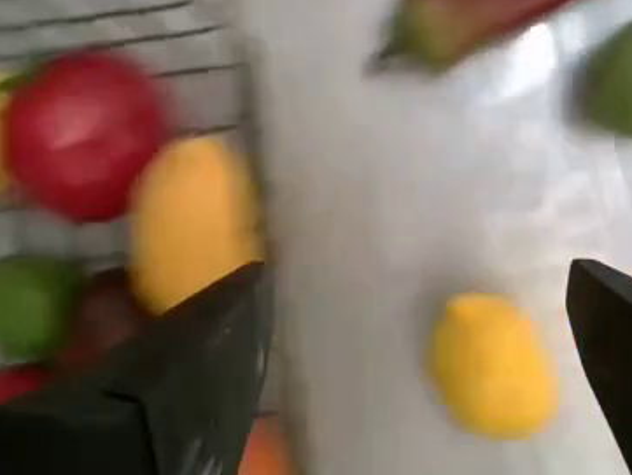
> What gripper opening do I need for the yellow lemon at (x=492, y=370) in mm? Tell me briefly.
Around 49 mm, I'd say.
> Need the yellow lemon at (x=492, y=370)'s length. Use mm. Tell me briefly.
close to 68 mm
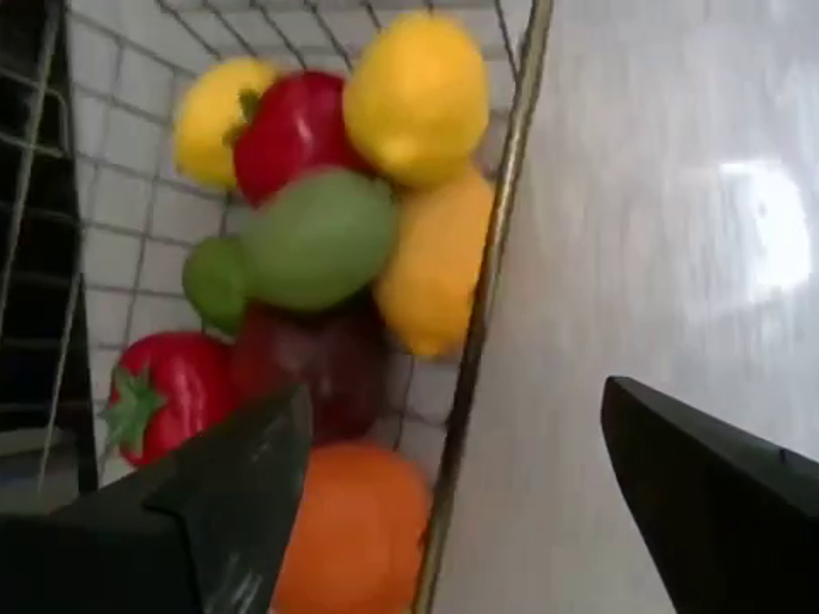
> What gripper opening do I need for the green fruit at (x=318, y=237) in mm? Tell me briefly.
Around 55 mm, I'd say.
